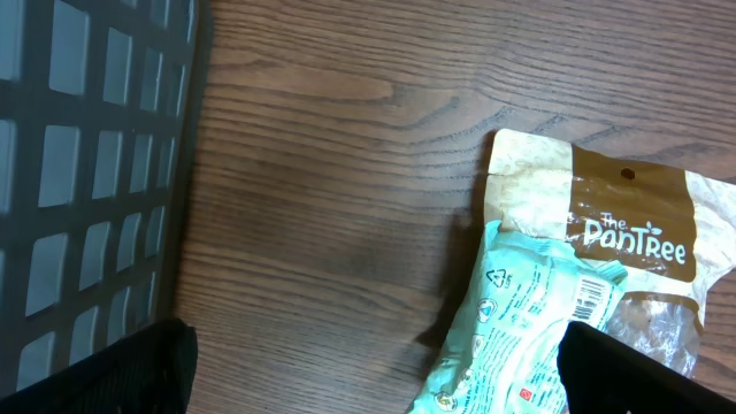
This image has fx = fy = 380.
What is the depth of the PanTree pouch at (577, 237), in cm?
20.3
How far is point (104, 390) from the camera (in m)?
0.07
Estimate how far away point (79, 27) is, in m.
0.12
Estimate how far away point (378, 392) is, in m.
0.25
